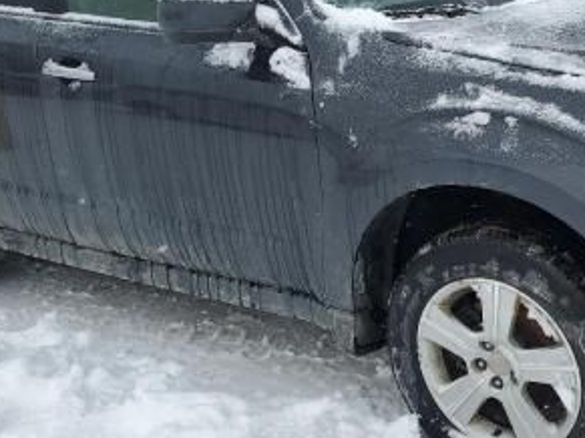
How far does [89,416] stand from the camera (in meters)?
3.78

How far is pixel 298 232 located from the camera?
3.45 metres

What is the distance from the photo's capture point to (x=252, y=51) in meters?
3.39

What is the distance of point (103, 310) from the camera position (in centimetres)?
474

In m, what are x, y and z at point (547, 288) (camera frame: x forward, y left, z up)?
(2.92, -0.66, -0.18)

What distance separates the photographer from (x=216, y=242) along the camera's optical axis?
3.71 meters

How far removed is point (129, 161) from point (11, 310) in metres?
1.29

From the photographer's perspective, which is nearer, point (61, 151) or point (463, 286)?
point (463, 286)

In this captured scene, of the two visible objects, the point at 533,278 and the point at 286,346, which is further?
the point at 286,346

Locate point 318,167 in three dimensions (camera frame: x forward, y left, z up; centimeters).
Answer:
(331, -8, 15)

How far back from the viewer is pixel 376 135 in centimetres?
315

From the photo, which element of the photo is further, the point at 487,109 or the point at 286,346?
the point at 286,346

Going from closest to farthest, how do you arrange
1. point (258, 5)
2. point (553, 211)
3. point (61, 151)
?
point (553, 211) < point (258, 5) < point (61, 151)

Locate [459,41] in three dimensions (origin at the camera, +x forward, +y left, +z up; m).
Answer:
(3.12, -0.46, 0.49)

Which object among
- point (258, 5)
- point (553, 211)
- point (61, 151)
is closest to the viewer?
point (553, 211)

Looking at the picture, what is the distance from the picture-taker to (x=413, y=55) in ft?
10.3

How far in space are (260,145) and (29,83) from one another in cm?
109

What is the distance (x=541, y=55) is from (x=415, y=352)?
94 centimetres

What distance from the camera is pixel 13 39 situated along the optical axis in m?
4.13

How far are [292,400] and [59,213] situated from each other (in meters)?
1.14

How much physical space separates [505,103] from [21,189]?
2.12 metres

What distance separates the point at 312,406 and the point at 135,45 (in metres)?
1.30

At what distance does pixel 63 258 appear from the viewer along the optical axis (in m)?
4.39
